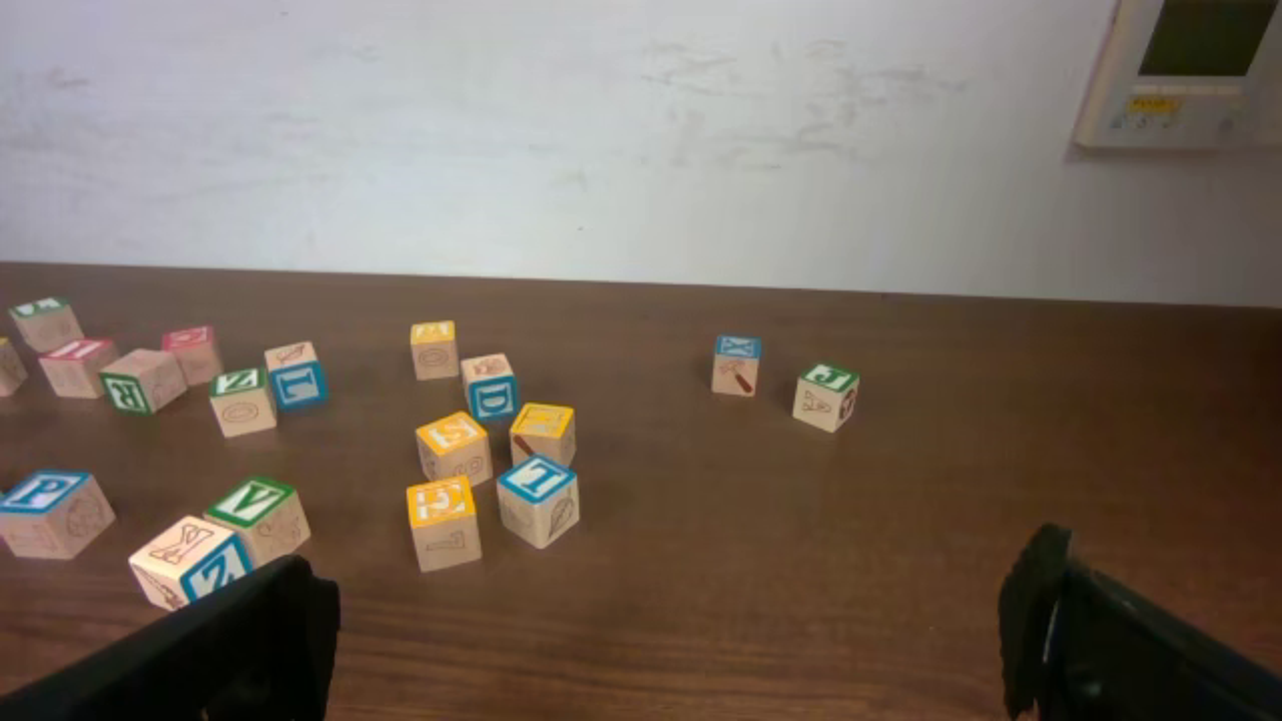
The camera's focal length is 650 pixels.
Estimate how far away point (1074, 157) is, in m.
0.551
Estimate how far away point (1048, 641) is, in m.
0.082
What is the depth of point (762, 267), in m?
0.616
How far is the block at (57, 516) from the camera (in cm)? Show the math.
True size ≈ 4.2 cm
Edges: (57, 471), (57, 557)
Size in the image = 557 - 471 = 86 px
Distance = focal length · true size / size in the image = 650 · 4.2 / 86 = 31.7 cm
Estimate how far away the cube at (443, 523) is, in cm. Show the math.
True size ≈ 4.2 cm
Edges: (435, 481), (452, 565)
Size in the image = √((452 - 435)² + (565 - 481)²) = 86 px
Distance = focal length · true size / size in the image = 650 · 4.2 / 86 = 31.7 cm
